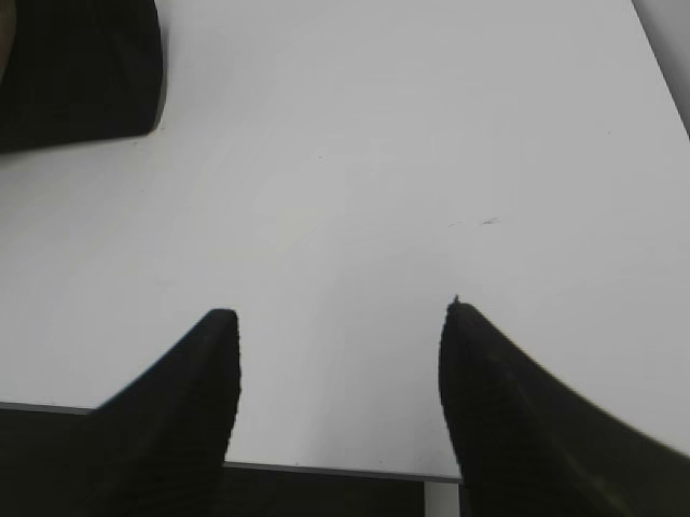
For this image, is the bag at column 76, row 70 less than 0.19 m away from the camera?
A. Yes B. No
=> B. No
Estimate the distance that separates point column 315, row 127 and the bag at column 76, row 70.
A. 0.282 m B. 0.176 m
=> B. 0.176 m
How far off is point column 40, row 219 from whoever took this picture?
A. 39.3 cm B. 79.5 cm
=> A. 39.3 cm
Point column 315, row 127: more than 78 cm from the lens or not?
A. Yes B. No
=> B. No
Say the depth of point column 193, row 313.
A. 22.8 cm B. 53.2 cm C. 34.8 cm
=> C. 34.8 cm
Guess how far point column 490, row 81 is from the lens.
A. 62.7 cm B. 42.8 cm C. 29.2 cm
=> B. 42.8 cm
